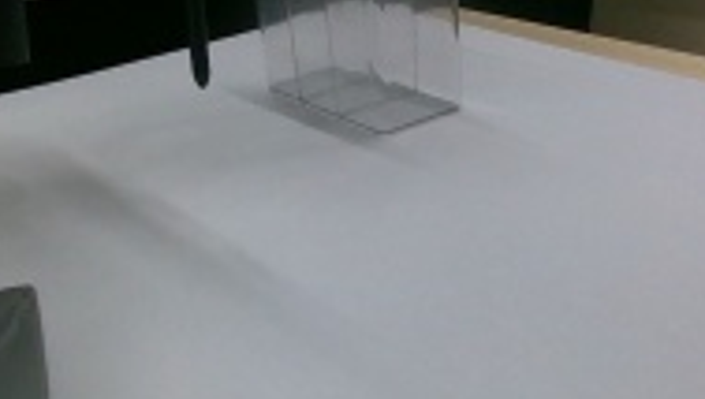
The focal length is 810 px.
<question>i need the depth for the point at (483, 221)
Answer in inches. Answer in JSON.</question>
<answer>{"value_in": 13.4}</answer>
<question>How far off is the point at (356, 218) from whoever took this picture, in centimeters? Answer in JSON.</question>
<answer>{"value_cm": 35.4}</answer>
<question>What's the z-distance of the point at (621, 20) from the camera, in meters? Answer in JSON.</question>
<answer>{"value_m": 1.504}</answer>
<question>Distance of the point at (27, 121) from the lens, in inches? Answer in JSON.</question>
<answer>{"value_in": 21.0}</answer>
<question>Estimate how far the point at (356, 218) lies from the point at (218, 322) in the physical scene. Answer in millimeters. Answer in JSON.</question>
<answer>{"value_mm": 87}</answer>
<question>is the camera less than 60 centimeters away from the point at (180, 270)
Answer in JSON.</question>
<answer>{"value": true}</answer>
